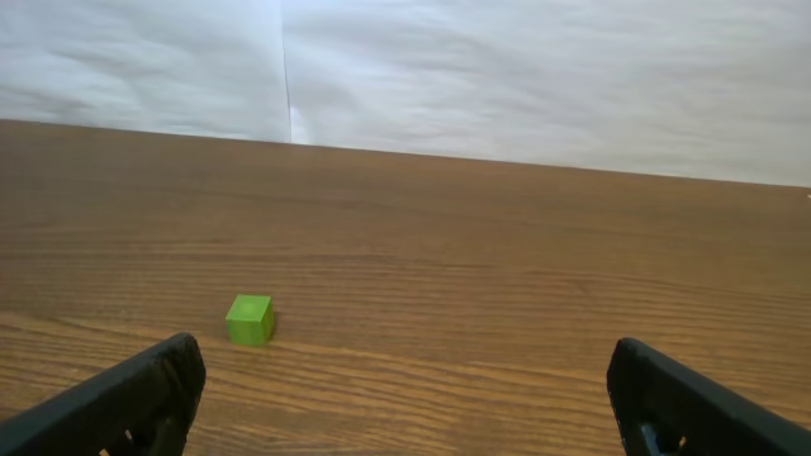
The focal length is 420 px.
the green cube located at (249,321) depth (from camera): 30 centimeters
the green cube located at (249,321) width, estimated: 3 centimeters
